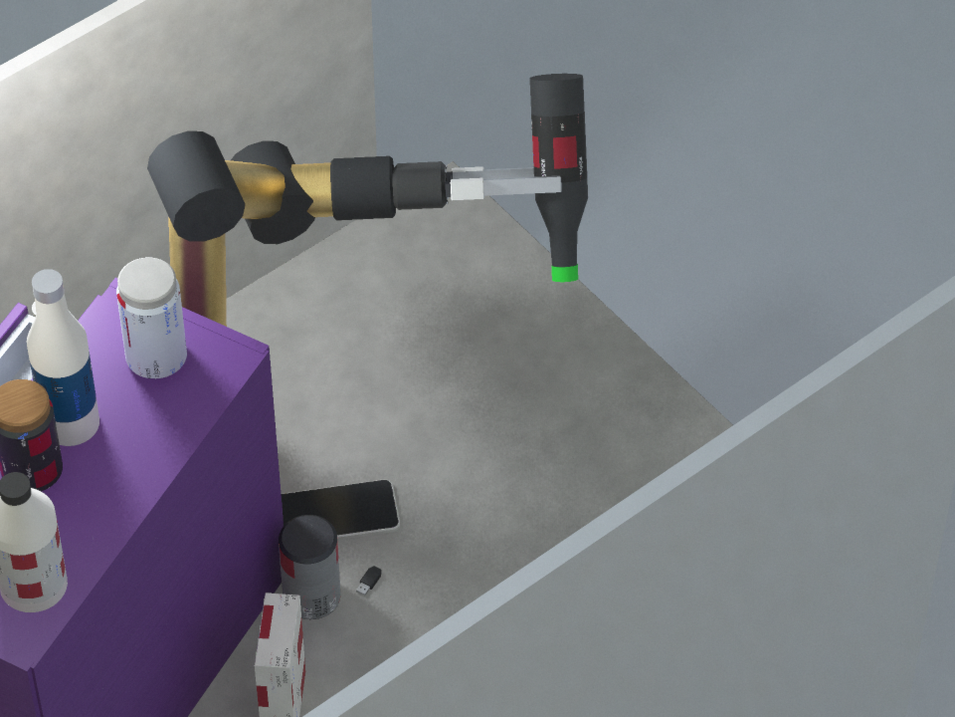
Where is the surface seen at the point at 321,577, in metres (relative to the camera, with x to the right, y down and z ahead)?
(-0.174, 0.244, 3.581)

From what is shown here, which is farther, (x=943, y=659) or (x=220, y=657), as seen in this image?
(x=943, y=659)

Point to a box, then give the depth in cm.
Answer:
[280, 657], 343.1 cm

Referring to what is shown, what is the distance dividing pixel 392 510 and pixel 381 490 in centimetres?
3.1

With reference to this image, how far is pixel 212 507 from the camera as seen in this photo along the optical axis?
3.382 meters

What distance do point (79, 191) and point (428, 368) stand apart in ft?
1.575

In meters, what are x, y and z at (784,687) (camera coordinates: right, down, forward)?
(0.340, 0.364, 3.547)

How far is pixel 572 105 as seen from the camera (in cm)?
356.6

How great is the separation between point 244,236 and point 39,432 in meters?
1.070

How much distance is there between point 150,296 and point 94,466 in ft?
0.610

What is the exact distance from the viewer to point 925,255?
4.888m

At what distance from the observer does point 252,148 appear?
360.3 centimetres

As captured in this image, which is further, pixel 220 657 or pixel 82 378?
pixel 220 657

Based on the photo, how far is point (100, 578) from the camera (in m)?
3.179

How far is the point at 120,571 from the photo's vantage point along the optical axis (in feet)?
10.562

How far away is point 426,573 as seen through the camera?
12.097ft

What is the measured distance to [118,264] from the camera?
4057 millimetres

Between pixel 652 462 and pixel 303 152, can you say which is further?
pixel 303 152
